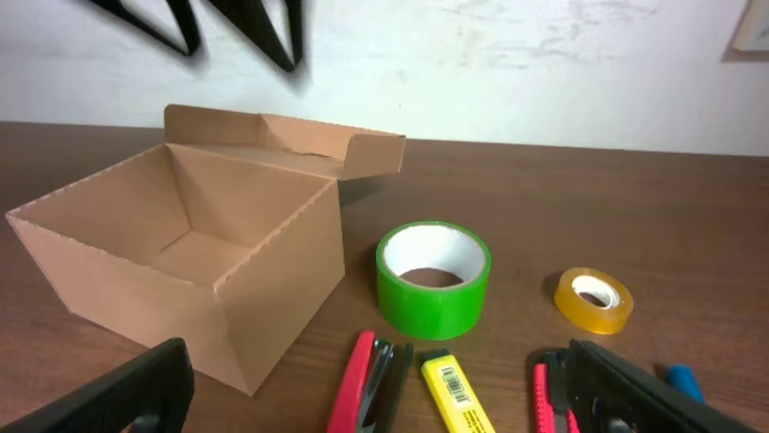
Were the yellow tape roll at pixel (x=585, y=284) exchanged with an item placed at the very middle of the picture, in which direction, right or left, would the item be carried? right
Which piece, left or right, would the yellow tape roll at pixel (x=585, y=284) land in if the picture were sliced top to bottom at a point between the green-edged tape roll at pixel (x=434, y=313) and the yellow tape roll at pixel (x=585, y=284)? right
